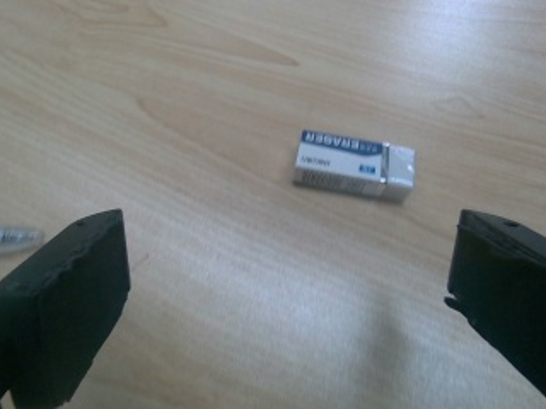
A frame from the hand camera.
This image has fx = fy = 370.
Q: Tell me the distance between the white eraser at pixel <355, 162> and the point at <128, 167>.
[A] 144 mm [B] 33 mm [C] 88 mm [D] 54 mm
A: [C] 88 mm
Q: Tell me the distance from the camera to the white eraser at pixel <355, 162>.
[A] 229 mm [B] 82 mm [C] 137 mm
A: [C] 137 mm
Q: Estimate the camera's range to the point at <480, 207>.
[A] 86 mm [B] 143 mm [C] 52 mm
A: [B] 143 mm
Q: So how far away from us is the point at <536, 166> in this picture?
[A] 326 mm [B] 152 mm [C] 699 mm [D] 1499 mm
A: [B] 152 mm
